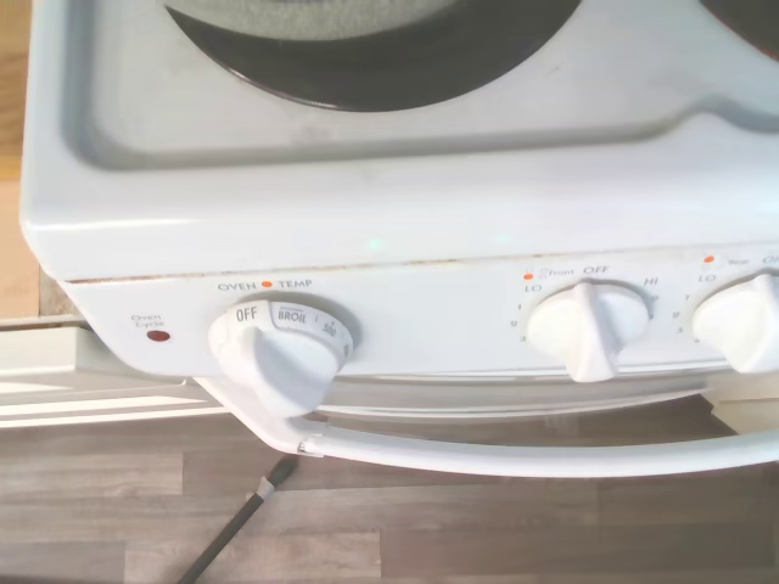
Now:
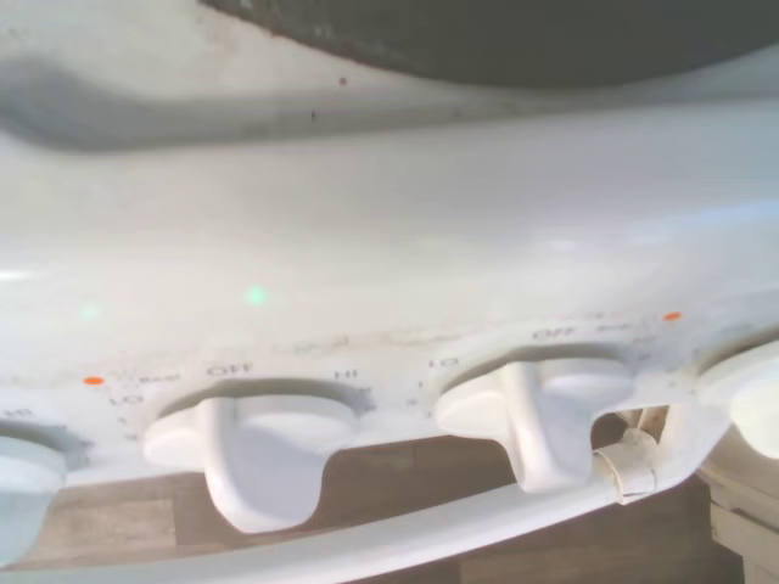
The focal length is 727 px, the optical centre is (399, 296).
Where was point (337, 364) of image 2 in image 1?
out of view
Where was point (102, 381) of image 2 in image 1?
[710, 258]
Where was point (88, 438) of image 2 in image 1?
[654, 310]
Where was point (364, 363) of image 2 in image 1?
out of view
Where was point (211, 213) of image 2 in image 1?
out of view
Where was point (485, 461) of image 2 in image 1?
[666, 523]
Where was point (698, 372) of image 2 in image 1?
out of view
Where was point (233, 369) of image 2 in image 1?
[773, 257]
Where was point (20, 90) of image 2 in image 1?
[712, 109]
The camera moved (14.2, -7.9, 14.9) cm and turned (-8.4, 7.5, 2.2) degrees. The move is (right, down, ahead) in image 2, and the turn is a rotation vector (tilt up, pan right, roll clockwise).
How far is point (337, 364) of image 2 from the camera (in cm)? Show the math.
Match in image 1: out of view, so can't triangulate
Depth by eye ≈ 15.8 cm
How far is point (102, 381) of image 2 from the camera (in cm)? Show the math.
Match in image 1: (710, 258)
Lens distortion: small
Corrected for the turn = (710, 258) rotated by (8.4, -7.5, -2.2) degrees = (604, 144)
Shift in x = 604 - 102 = 502 px
Pixels from centre = 604 - 399 = 205 px
Depth = (focal length * move right - pixels from centre * move ahead) / shift = (727 * 14.2 - 205 * 14.9) / 502 = (10323.4 - 3054.5) / 502 = 7268.9 / 502 = 14.5 cm
